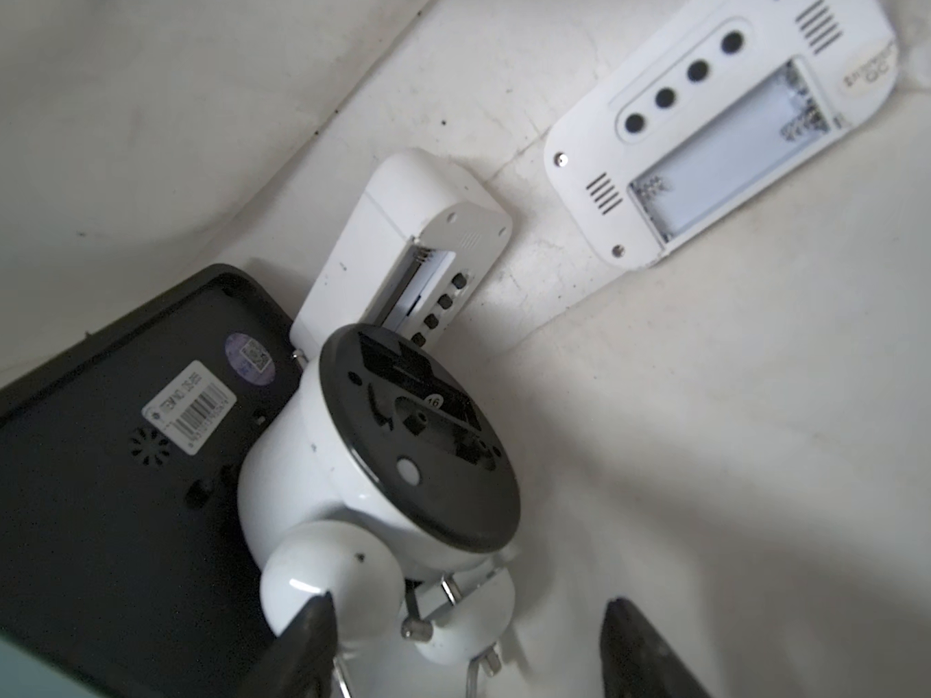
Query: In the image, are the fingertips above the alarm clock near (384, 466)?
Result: No
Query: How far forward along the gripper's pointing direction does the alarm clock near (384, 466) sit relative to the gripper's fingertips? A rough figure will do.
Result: Approximately 4 cm
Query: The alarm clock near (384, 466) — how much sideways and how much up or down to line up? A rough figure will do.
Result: Left 2 cm, up 1 cm
